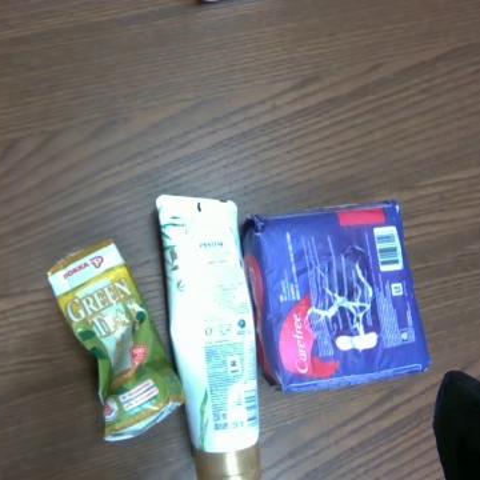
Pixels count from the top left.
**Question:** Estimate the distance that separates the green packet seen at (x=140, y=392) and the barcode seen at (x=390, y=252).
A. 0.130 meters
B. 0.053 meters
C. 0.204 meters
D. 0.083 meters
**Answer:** C.

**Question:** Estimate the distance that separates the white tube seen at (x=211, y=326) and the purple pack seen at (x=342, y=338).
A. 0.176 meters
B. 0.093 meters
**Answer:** B.

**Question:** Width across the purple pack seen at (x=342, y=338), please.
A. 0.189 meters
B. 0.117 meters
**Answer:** B.

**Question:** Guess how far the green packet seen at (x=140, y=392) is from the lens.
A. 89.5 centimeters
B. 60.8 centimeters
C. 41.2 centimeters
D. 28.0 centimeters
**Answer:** D.

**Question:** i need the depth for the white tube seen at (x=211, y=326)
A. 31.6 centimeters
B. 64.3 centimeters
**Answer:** A.

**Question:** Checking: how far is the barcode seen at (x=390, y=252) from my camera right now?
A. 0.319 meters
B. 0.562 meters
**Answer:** A.

